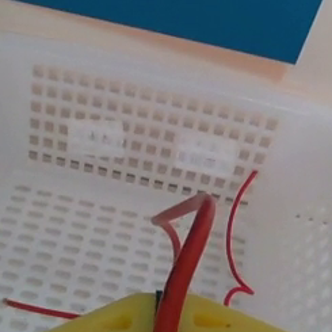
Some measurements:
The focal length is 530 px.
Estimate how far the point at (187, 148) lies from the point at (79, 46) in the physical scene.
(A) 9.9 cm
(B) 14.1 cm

A

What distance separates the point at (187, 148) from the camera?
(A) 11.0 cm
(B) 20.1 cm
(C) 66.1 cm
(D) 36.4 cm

D

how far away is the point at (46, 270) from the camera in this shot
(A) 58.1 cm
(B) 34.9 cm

B

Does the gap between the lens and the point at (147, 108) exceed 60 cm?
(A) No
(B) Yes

A

